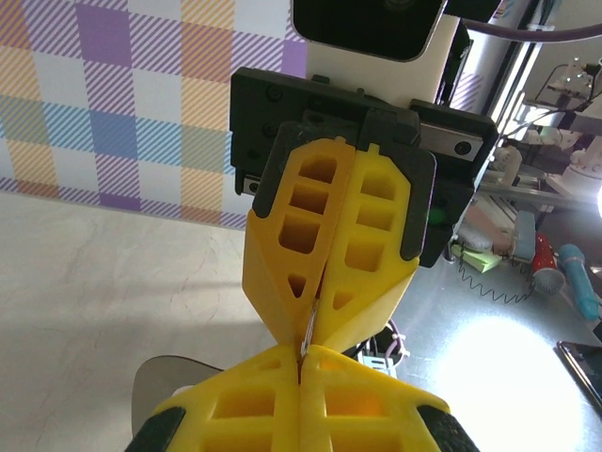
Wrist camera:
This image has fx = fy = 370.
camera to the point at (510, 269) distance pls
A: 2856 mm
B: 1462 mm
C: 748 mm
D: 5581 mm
C
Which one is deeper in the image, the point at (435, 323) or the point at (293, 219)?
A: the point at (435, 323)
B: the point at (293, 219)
A
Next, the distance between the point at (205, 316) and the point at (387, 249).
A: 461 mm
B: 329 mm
A
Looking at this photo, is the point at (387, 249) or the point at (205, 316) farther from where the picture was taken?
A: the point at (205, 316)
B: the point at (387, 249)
A
